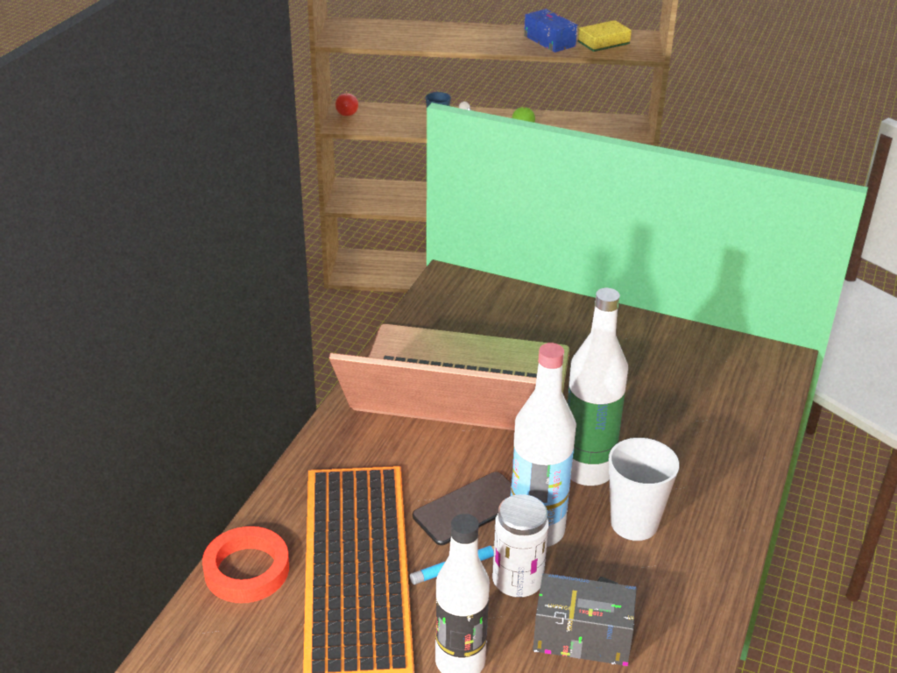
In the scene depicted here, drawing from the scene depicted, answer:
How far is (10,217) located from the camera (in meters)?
1.447

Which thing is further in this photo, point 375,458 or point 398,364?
point 375,458

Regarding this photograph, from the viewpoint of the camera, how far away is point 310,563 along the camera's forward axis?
5.010ft

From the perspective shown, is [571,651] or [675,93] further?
[675,93]

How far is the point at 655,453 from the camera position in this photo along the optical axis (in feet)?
5.187

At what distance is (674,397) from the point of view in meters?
1.828

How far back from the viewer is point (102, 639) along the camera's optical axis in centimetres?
189.7

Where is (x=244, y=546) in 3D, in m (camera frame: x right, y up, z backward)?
(-0.269, -0.277, -1.562)

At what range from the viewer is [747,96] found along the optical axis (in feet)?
14.777

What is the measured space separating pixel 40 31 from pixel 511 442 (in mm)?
3902

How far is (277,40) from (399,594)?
3.181 feet

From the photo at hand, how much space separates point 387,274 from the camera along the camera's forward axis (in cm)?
347.8

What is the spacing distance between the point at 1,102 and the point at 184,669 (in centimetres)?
70.0

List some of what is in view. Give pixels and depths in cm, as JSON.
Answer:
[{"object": "keyboard", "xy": [356, 573], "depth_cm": 151.5}, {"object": "jar", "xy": [520, 545], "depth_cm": 144.3}]

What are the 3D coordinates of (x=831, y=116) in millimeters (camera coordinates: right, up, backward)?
(1417, 815, -4383)

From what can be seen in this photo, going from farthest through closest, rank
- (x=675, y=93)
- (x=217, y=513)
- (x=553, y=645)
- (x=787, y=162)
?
(x=675, y=93) > (x=787, y=162) > (x=217, y=513) > (x=553, y=645)

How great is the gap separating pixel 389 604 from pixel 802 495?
1.595 metres

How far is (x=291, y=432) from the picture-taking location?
7.886 feet
